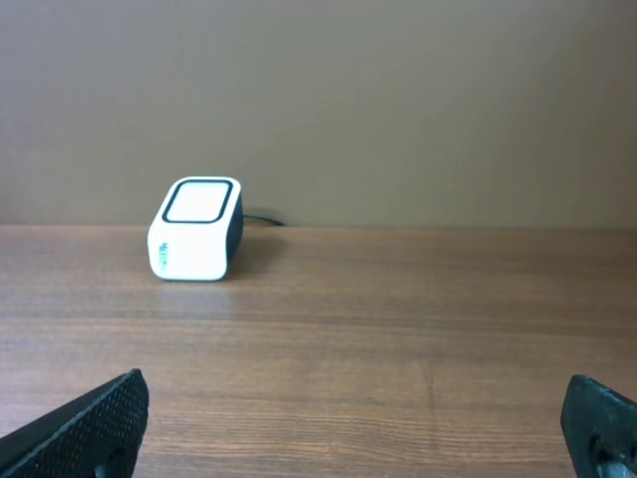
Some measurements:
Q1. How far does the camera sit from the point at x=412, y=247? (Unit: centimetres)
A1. It's 57.3 cm away.

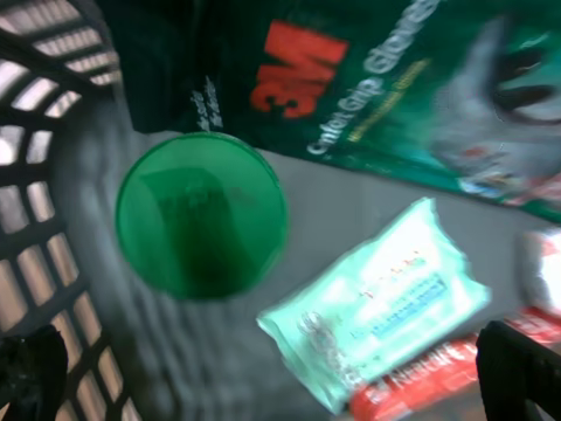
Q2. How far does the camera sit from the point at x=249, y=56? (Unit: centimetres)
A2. It's 14.9 cm away.

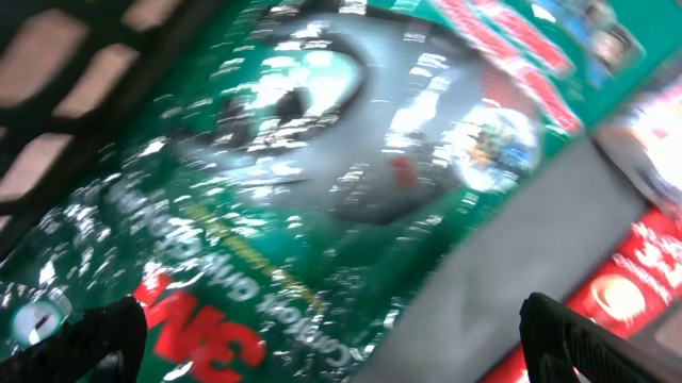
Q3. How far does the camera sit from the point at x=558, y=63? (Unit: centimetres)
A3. It's 12.4 cm away.

